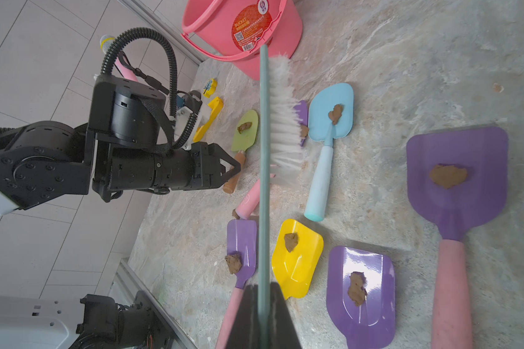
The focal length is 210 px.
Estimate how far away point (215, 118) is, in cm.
59.5
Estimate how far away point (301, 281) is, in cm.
26.6
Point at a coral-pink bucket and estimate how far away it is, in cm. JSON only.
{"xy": [241, 14], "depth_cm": 36.7}
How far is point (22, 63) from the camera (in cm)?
53.3
